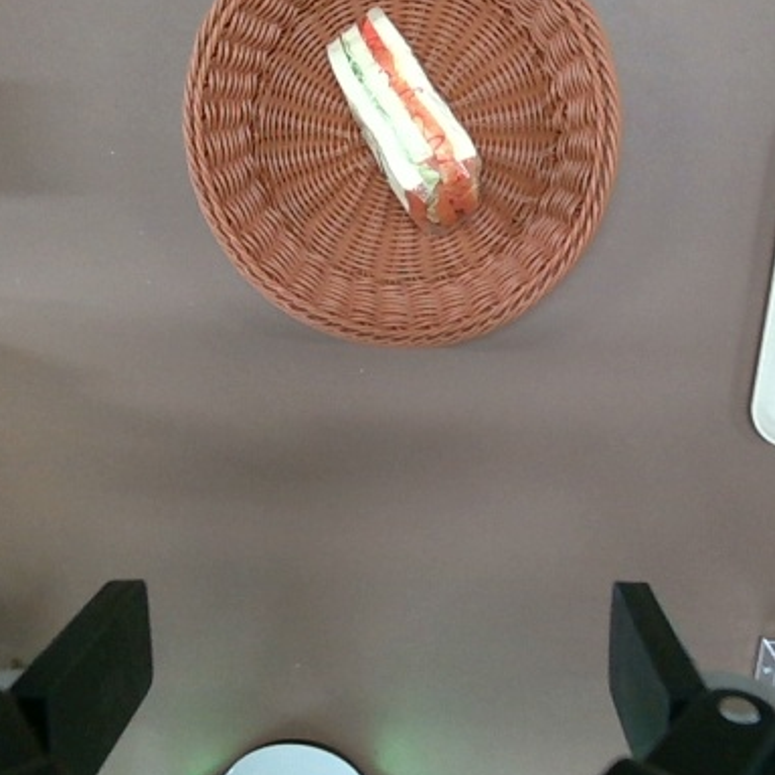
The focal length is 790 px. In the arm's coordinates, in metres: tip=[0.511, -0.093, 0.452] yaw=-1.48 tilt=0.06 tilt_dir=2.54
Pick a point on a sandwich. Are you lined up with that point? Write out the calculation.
Sandwich: at (427, 158)
Where the gripper would land: (448, 289)
Error right in the picture ≈ -0.010 m
Error up in the picture ≈ 0.093 m
Picture right, in the arm's axes = (cos(yaw), sin(yaw)) = (cos(-1.48), sin(-1.48)) = (0.091, -0.996)
Picture up, in the arm's axes = (-sin(yaw), cos(yaw)) = (0.996, 0.091)
Move = error right · picture right + error up · picture up = -0.010 · (0.091, -0.996) + 0.093 · (0.996, 0.091) = (0.092, 0.018) m
Target = tip + move = (0.511, -0.093) + (0.092, 0.018) = (0.603, -0.075) m
Length of the move = √(0.092² + 0.018²) = 0.094 m
Lined up (within 0.02 m)? 0.094 ≥ 0.02, so no
